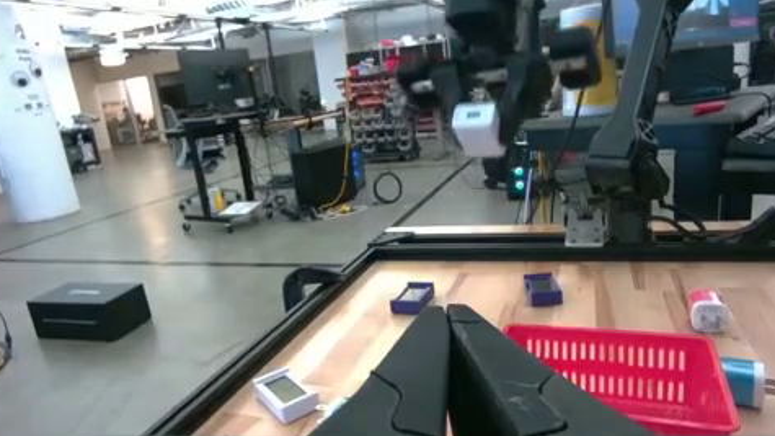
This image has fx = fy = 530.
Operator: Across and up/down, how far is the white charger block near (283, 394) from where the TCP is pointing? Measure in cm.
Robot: 11.1 cm left and 23.2 cm down.
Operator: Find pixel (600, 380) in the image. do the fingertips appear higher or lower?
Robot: The fingertips are higher in the image.
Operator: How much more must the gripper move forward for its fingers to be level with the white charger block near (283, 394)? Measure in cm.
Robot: About 28.6 cm, forward only.
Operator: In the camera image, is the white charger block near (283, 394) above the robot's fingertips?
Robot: No.
